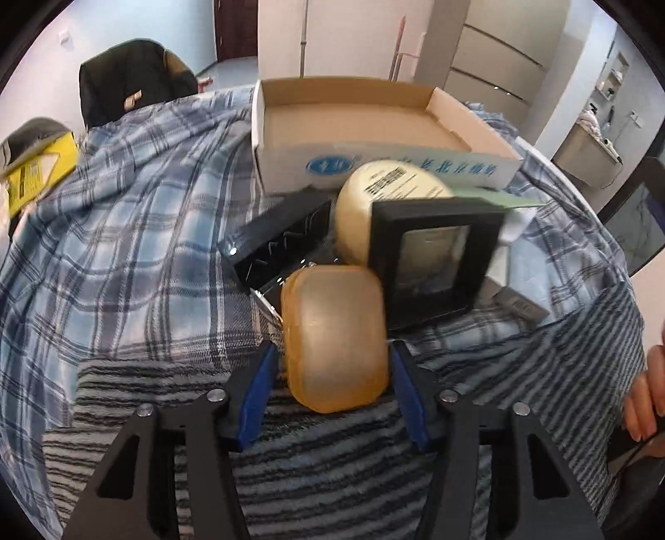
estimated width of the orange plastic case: 4.1 cm
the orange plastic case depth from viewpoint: 9.5 cm
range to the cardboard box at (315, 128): 23.0 cm
